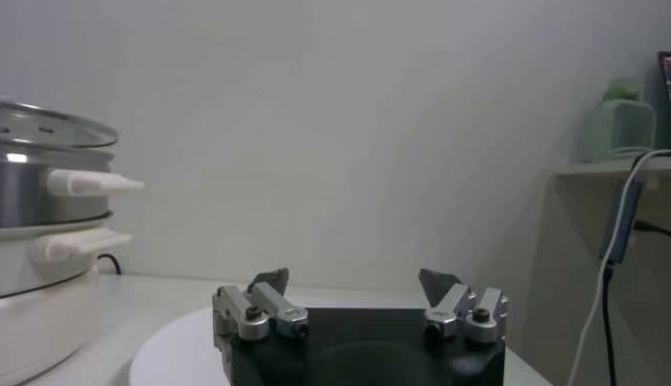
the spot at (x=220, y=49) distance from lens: 67.1 cm.
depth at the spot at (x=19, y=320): 29.8 cm.
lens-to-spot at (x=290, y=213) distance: 68.9 cm.
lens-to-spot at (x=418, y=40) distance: 69.8 cm.
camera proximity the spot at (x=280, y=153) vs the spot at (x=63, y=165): The spot at (x=63, y=165).
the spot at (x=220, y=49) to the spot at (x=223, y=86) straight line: 7.2 cm.
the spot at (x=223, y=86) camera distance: 67.3 cm.
